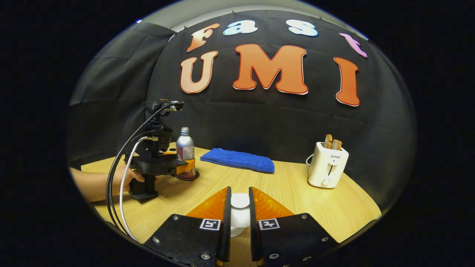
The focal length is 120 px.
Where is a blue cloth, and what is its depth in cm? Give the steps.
Position in the image: (231, 158)
Opposite edges: (204, 154), (274, 166)
Apparent size = √((274 - 204)² + (166 - 154)²) = 71 px
Real size ≈ 36.7 cm
Depth = focal length × real size / apparent size = 120 × 36.7 / 71 = 62.0 cm
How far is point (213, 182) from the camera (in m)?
0.407
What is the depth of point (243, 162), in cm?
55.5
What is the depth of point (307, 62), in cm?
41.2
